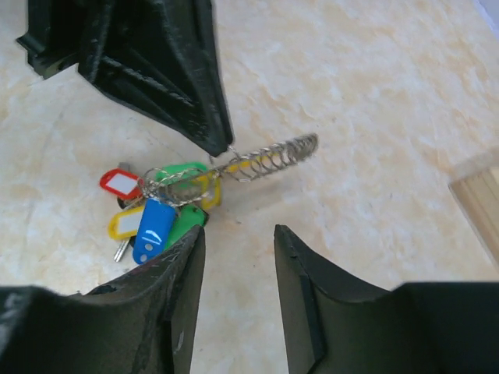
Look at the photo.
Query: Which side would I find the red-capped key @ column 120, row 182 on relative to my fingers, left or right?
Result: left
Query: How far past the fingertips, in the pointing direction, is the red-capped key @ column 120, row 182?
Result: 3.3 in
